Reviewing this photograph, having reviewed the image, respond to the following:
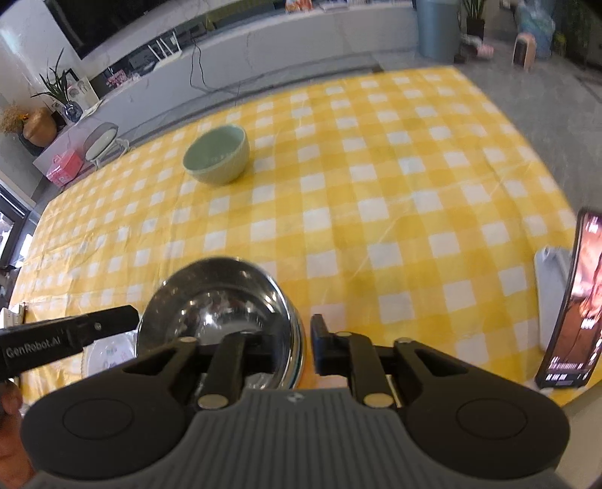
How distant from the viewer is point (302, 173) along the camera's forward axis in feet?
1.159

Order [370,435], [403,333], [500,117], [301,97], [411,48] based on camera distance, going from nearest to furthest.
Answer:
[370,435]
[403,333]
[500,117]
[301,97]
[411,48]

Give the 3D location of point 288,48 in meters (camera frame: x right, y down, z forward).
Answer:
(-0.046, -1.142, 1.268)

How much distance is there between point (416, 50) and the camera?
1223 millimetres

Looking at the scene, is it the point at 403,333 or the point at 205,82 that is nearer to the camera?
the point at 403,333

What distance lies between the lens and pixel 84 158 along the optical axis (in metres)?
1.635

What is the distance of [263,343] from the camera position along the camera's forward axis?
9.6cm

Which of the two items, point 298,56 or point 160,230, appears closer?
point 160,230

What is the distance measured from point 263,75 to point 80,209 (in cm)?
133.7

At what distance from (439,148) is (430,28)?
1.319 meters

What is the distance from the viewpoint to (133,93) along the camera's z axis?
135.8cm

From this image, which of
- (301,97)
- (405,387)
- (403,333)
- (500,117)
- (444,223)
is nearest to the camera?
(405,387)

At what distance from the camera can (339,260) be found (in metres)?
0.282

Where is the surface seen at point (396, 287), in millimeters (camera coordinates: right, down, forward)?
(93, 32, 252)

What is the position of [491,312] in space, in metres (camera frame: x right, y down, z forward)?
(0.182, 0.055, 0.213)

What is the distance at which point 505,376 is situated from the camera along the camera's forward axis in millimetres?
181

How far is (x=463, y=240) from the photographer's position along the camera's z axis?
25.4cm

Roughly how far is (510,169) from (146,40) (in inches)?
80.23

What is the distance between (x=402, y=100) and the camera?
15.20 inches

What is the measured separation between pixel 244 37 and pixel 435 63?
1.042 m

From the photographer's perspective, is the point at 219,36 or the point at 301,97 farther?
the point at 219,36

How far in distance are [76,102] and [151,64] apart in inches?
28.52

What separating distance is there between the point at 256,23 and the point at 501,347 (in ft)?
5.917
